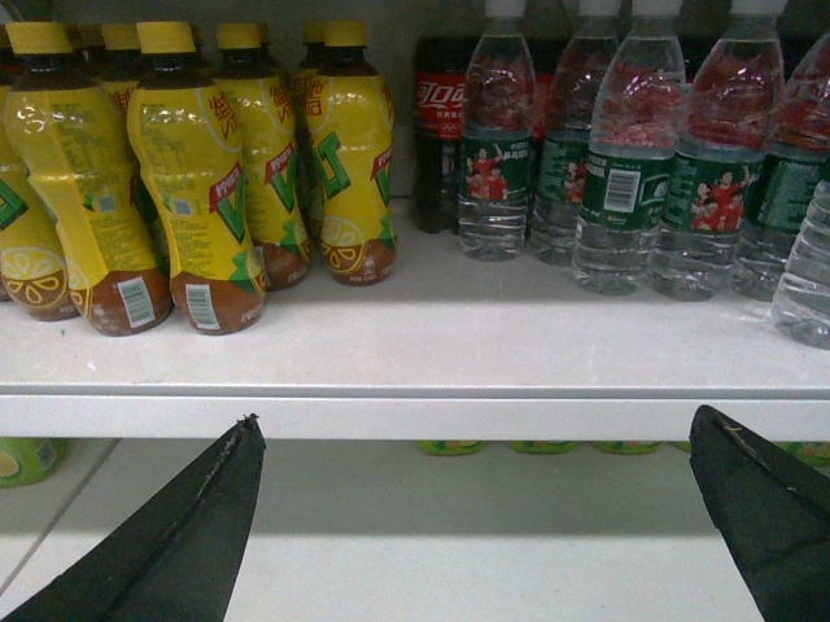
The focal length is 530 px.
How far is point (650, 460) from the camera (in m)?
0.61
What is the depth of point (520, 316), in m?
0.41
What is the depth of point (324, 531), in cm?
53.1
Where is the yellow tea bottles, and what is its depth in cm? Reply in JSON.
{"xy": [196, 195], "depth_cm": 32.7}
